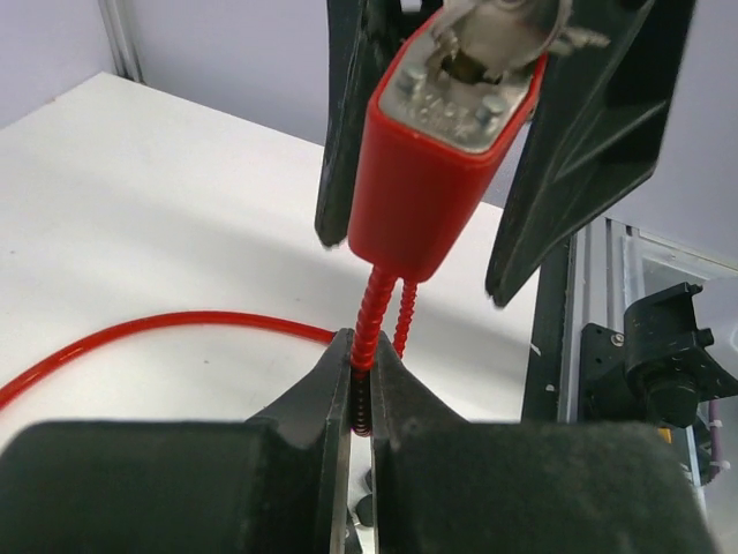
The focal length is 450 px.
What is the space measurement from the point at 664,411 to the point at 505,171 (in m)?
0.400

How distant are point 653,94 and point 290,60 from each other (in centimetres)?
60.8

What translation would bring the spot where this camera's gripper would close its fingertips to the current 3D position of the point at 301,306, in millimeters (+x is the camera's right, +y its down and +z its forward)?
(-69, 6, 318)

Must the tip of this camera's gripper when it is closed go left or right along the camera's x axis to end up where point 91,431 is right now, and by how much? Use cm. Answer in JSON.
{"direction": "left", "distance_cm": 1.8}

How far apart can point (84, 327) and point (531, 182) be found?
436 millimetres

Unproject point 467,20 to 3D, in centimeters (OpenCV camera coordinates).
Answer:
(1.3, -3.7, 6.2)

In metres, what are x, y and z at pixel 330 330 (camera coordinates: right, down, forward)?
(-0.042, 0.048, 0.453)

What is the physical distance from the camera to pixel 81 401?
1.223 ft

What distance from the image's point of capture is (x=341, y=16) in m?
0.150

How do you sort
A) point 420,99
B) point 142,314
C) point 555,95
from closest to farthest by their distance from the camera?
point 420,99 → point 555,95 → point 142,314

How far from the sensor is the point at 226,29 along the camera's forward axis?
63.8cm

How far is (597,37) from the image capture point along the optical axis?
10.6cm

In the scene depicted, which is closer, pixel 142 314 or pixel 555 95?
pixel 555 95

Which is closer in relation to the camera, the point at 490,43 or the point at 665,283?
the point at 490,43

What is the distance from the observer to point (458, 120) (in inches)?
2.34

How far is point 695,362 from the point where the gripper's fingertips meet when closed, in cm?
29.6

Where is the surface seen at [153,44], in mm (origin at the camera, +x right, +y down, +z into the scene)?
(-342, -374, 696)

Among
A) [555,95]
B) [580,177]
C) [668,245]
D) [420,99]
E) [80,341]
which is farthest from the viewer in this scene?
[668,245]

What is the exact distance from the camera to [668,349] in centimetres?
32.8

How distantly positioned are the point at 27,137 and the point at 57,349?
0.335 meters

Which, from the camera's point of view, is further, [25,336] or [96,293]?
[96,293]

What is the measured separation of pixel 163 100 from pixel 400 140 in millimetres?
724

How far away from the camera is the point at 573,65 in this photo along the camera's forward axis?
10.9cm

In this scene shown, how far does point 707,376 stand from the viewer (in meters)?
0.323

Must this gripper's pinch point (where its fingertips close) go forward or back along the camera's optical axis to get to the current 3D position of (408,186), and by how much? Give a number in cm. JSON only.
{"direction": "back", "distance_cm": 8.4}

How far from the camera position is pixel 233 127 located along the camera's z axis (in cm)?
64.5

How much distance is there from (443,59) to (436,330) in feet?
1.390
